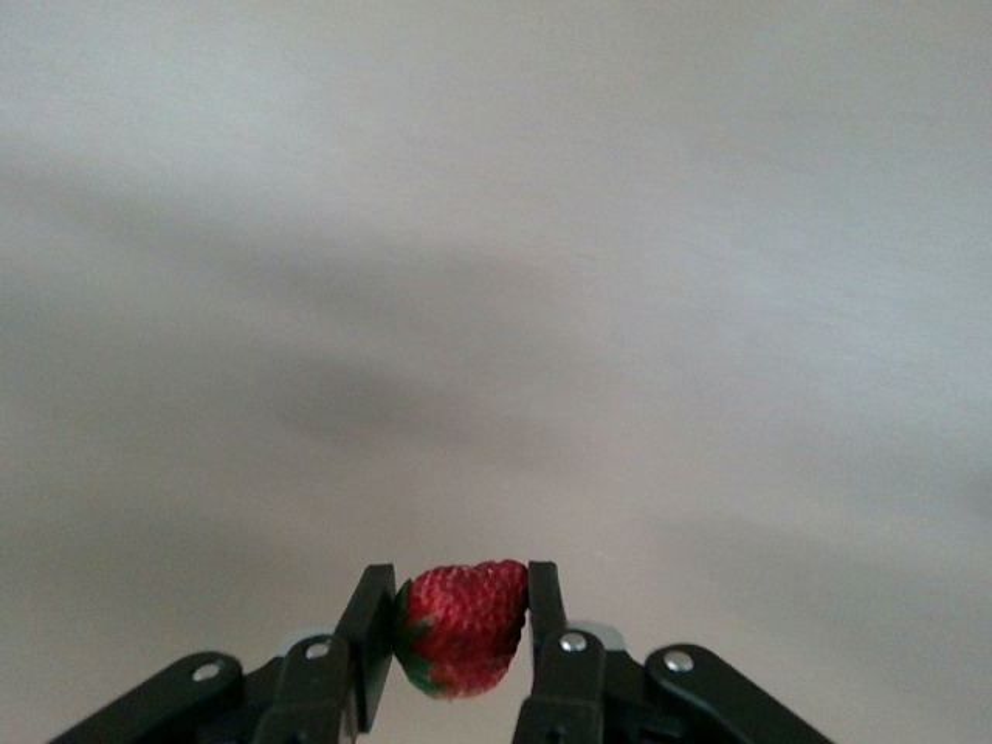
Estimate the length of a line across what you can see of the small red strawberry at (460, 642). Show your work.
Physical size ~ 3.0 cm
Opposite edges: (460, 566), (460, 696)
Apparent size = 696 - 566 = 130 px
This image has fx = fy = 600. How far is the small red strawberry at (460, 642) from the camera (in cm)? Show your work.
Distance from the camera = focal length * physical size / apparent size = 600 * 3.0 / 130 = 13.8 cm
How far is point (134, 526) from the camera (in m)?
0.369
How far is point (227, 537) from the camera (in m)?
0.364
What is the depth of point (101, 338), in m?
0.355
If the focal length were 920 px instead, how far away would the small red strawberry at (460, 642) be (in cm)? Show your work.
Distance from the camera = focal length * physical size / apparent size = 920 * 3.0 / 130 = 21.2 cm
